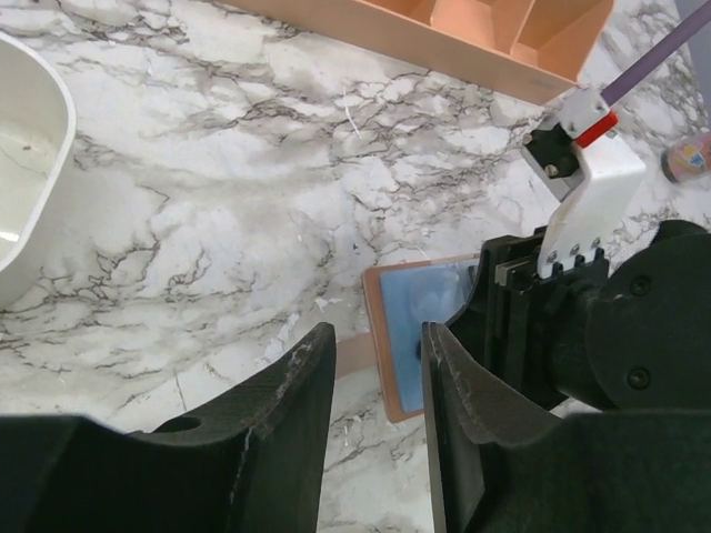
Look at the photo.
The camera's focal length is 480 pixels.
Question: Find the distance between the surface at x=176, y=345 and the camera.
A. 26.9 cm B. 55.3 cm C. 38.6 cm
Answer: A.

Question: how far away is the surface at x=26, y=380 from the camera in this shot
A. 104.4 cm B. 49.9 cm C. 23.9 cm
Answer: C.

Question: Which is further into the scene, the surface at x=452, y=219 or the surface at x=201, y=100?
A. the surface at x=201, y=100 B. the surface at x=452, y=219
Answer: B.

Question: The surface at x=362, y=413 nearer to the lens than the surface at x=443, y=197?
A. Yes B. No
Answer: A.

